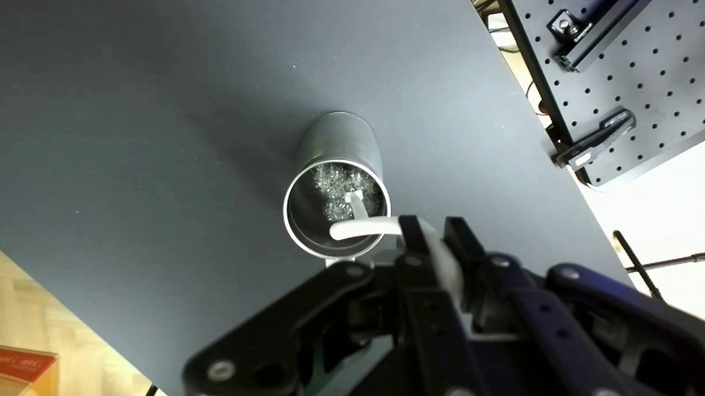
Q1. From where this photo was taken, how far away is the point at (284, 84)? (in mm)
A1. about 517 millimetres

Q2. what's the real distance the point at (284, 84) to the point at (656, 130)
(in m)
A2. about 0.489 metres

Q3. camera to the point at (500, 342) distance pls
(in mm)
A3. about 95 millimetres

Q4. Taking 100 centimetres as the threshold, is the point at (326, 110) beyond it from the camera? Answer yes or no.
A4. no

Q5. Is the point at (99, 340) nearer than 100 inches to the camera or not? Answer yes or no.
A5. yes

